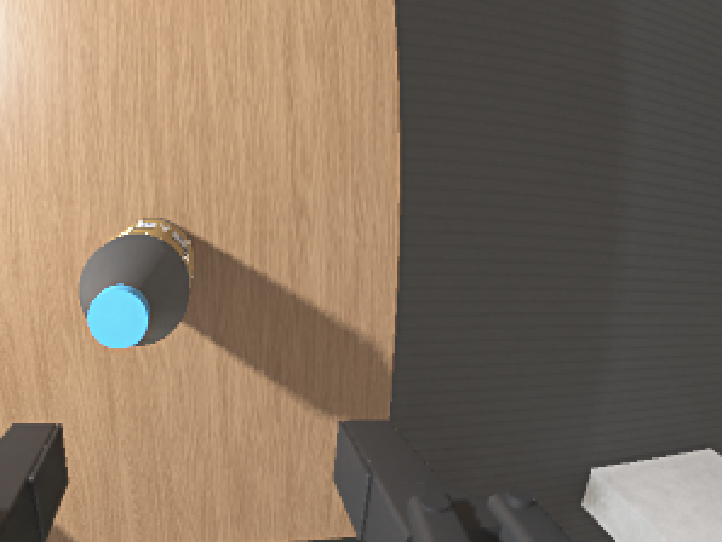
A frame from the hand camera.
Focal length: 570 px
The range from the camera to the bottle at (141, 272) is 29 cm.
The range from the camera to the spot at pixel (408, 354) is 139 cm.
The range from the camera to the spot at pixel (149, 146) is 43 cm.
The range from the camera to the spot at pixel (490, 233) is 139 cm.
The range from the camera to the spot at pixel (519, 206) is 140 cm.
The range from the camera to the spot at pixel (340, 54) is 46 cm.
